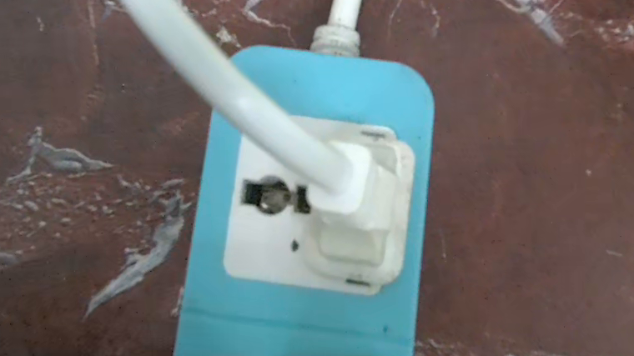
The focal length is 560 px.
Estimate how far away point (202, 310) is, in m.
0.12
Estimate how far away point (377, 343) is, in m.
0.12
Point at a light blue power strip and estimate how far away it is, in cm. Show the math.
Pixel: (269, 325)
Endpoints: (187, 277), (415, 311)
Span in pixels = √((415 - 187)² + (311 - 277)²) = 231 px
Physical span ≈ 4.8 cm
Distance from the camera = focal length × physical span / span in pixels = 560 × 4.8 / 231 = 11.6 cm
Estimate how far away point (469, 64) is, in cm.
15.8
